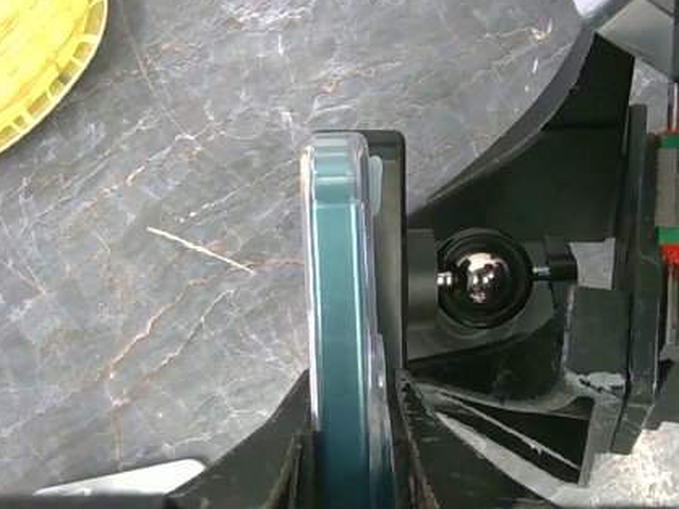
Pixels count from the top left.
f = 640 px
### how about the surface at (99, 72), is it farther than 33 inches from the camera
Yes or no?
No

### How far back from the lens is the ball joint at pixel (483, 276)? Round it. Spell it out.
Six inches

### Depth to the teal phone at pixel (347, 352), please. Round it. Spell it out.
Four inches

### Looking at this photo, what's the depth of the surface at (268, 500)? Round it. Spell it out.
Three inches

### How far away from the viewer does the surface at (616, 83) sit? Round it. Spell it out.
Seven inches

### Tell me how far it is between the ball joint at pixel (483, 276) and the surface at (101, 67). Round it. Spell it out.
Twelve inches

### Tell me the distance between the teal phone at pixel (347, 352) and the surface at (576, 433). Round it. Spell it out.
Four inches

